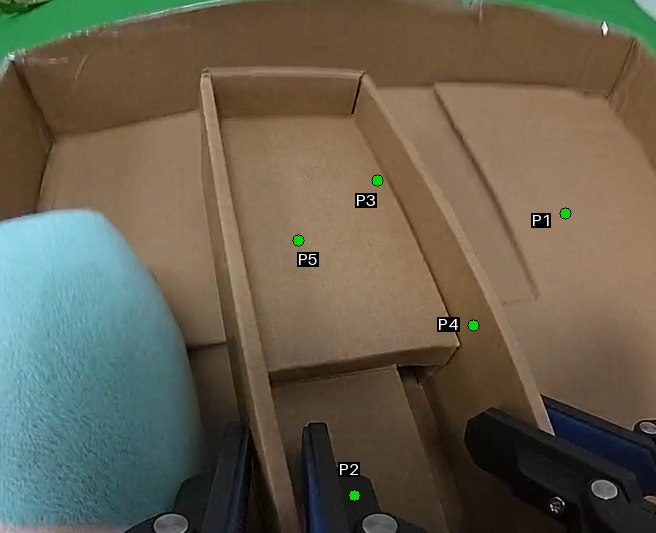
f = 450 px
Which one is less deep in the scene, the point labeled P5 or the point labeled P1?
The point labeled P5.
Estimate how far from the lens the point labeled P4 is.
135 mm.
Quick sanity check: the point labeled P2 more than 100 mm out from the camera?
No.
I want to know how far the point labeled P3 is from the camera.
176 mm.
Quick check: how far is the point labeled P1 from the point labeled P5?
162 mm.
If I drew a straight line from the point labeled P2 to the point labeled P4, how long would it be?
70 mm.
